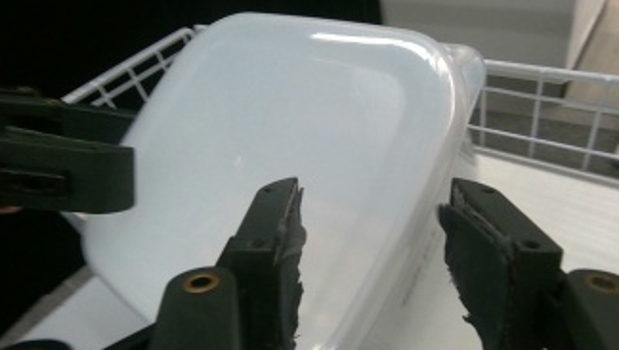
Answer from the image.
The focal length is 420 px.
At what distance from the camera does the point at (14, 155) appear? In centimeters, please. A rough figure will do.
14 cm
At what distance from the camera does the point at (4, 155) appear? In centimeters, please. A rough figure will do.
14 cm
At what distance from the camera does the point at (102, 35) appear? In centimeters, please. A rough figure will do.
120 cm
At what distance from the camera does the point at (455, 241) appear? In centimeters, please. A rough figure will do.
9 cm
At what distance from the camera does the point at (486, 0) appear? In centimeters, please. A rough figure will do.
150 cm
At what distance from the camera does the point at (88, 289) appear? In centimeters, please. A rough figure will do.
50 cm
